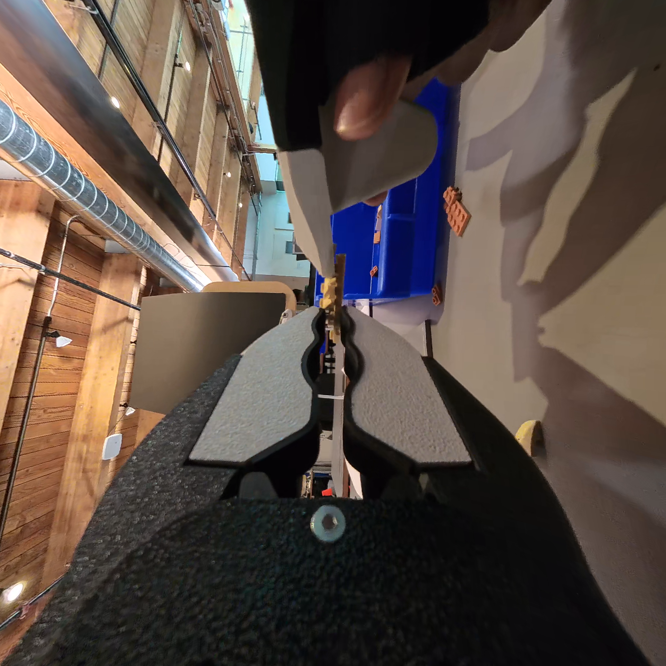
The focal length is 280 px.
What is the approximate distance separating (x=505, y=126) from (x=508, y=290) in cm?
9.7

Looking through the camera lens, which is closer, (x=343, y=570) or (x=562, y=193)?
(x=343, y=570)

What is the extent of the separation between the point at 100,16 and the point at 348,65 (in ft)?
14.055

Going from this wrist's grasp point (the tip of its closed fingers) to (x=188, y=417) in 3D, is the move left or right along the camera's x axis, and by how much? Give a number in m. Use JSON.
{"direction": "left", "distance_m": 0.037}

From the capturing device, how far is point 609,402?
0.320ft

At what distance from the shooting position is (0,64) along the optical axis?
5.503 feet

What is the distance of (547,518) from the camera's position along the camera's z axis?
54 mm

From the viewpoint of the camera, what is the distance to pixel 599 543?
0.098m

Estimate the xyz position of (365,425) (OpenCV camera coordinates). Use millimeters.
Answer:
(8, 23, 71)

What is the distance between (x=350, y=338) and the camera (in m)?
0.103

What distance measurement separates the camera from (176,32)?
453.2 centimetres

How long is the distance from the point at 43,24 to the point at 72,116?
630 mm

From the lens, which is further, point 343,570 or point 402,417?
point 402,417

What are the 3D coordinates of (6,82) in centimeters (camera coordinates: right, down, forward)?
(-202.0, -154.9, 172.7)

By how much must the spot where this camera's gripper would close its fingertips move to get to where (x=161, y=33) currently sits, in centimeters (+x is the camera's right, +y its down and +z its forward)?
(-244.1, -426.3, 384.4)

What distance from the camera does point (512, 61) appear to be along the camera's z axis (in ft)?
0.516

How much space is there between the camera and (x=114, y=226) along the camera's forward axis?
244.8cm

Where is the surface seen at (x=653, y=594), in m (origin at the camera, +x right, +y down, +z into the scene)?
(0.095, 0.077, 0.082)

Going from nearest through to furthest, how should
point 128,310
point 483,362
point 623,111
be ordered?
point 623,111 < point 483,362 < point 128,310

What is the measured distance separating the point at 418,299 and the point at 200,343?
0.534m

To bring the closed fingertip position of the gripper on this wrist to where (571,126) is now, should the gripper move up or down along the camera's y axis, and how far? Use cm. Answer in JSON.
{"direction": "up", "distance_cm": 7.7}

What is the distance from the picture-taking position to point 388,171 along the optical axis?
107 millimetres

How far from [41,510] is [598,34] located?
171.10 inches

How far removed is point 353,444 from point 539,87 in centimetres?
18.9

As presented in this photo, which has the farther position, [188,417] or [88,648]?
[188,417]

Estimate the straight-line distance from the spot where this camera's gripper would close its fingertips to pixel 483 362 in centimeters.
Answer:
10.0

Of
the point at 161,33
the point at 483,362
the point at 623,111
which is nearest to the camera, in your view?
the point at 623,111
